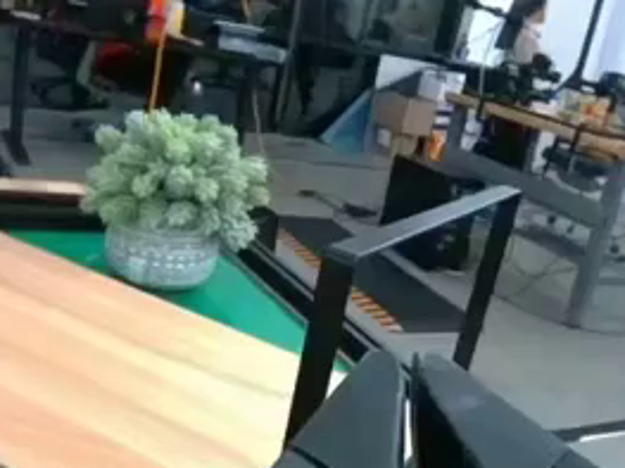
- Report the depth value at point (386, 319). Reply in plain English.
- In camera coordinates, point (386, 319) has a depth of 3.001 meters.
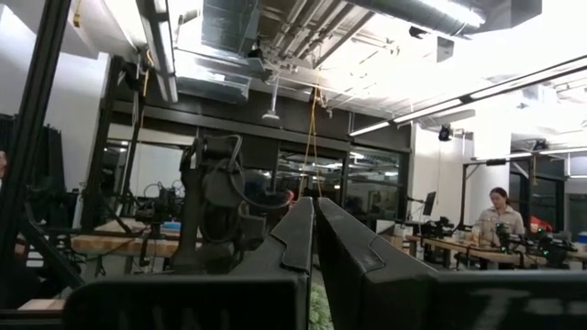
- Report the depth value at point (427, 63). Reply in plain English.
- In camera coordinates, point (427, 63) has a depth of 3.688 meters.
